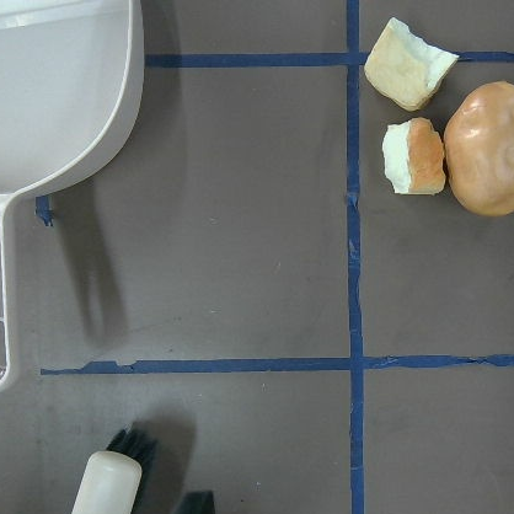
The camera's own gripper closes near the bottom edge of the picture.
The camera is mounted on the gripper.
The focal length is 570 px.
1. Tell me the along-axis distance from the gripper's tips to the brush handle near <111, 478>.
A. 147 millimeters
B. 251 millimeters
B
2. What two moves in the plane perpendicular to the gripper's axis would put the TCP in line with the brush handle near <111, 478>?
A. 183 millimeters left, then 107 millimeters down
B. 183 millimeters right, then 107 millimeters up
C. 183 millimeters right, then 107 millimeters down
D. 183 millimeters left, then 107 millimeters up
A
